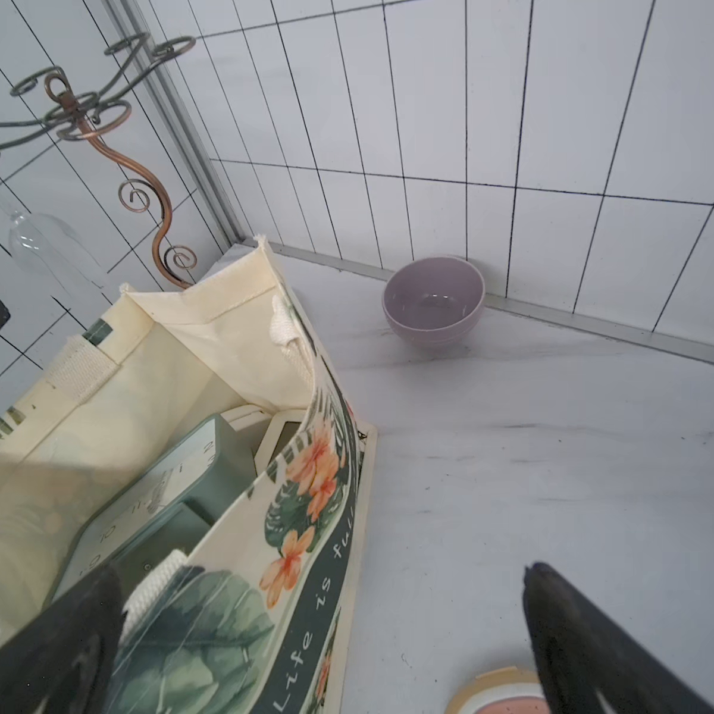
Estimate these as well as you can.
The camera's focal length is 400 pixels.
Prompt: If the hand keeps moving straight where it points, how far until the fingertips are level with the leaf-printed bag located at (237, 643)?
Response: ~1.8 inches

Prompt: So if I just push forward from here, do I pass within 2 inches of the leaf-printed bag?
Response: No

